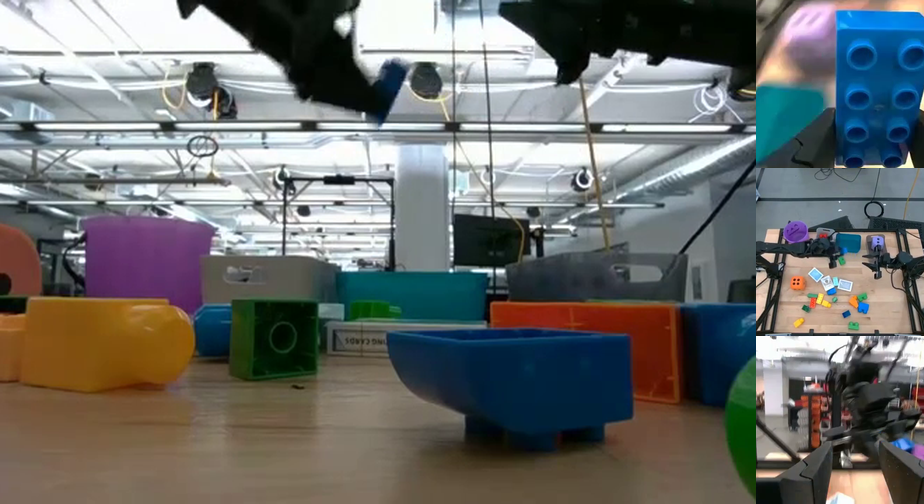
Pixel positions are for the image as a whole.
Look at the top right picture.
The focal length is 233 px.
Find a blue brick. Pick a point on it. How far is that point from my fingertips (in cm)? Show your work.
Where the fingertips would meet: at (869, 115), depth ~ 11.0 cm
Blue brick: at (883, 79), depth ~ 7.8 cm
Forward = object depth - fingertip depth = 7.8 - 11.0 = -3.2 cm
Right of the fingertips ~ 0.2 cm
Down from the fingertips ~ -1.7 cm
Total distance = sqrt(forward**2 + right**2 + down**2) = sqrt((-3.2)**2 + 0.2**2 + (-1.7)**2) = 3.6 cm
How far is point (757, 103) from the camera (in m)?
0.343
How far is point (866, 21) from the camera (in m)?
0.075
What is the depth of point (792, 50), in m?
0.361
